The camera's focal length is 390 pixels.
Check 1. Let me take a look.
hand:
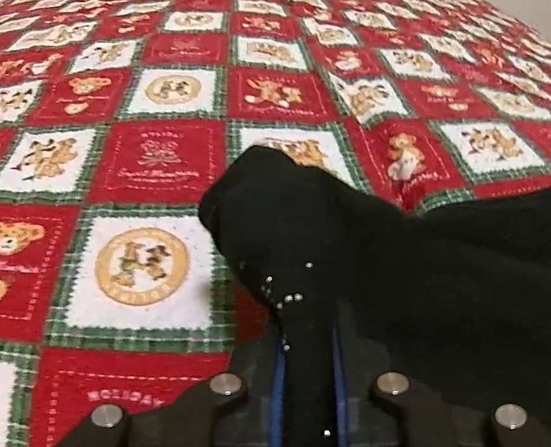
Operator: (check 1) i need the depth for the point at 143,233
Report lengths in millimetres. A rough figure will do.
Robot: 200 millimeters.
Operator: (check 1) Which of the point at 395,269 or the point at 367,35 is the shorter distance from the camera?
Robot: The point at 395,269.
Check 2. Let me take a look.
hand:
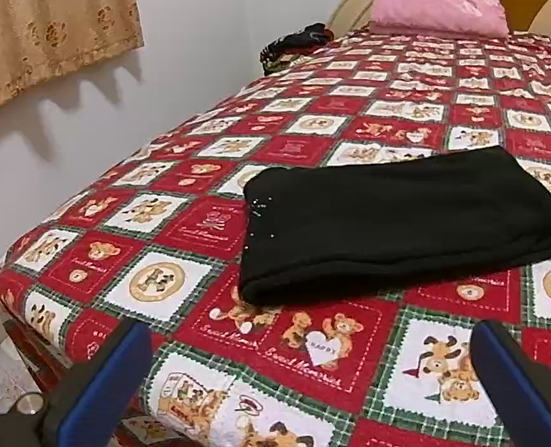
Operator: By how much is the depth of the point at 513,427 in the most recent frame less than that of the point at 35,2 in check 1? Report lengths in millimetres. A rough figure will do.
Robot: 496 millimeters.
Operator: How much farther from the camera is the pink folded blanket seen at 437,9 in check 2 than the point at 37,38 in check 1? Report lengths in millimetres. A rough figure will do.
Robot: 739 millimeters.
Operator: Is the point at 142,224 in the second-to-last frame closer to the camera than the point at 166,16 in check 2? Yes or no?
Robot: Yes.
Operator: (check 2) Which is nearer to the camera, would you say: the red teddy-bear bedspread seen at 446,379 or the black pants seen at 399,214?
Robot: The red teddy-bear bedspread.
